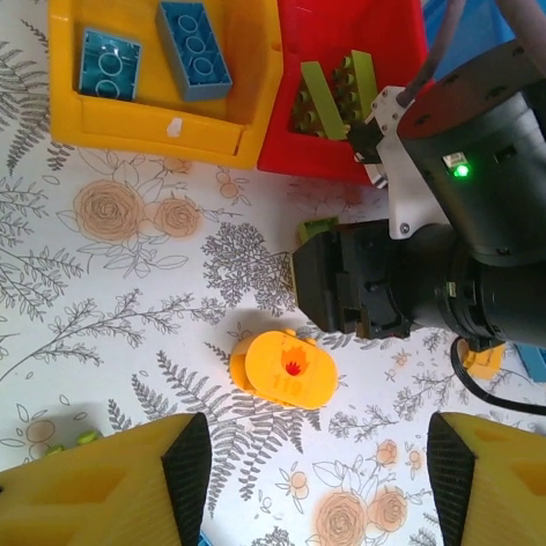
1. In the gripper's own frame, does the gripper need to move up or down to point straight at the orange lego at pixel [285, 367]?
down
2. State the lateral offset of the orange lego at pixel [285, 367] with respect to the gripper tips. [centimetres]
left 1.8
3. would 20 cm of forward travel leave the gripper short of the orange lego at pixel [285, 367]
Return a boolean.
false
